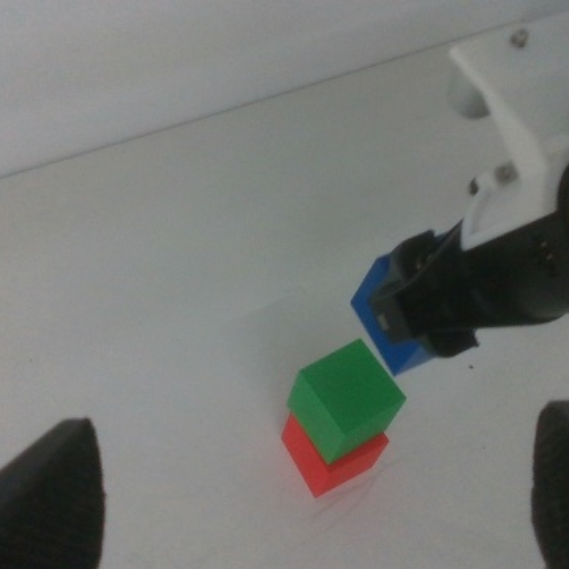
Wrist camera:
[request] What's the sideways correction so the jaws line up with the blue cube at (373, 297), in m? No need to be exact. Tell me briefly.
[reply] Maybe 0.03 metres right.
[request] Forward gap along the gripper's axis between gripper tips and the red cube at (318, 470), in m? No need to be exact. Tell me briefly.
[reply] That'd be 0.30 metres.
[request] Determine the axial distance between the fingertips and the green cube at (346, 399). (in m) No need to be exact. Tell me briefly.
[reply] About 0.27 metres, forward only.
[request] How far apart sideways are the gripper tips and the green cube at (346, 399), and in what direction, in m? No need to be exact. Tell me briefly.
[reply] 0.02 metres right or so.
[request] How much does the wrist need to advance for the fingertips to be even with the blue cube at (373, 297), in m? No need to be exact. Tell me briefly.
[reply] Close to 0.22 metres.
